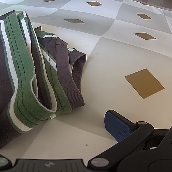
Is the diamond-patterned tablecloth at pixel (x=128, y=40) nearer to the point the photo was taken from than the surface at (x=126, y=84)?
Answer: no
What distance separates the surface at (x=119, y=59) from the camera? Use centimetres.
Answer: 24.6 centimetres
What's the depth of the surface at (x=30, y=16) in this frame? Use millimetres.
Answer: 390 millimetres
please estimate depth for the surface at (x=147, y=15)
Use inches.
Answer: 20.5 inches
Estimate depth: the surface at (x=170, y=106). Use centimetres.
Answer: 18.6 centimetres
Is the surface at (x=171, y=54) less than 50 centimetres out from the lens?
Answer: yes
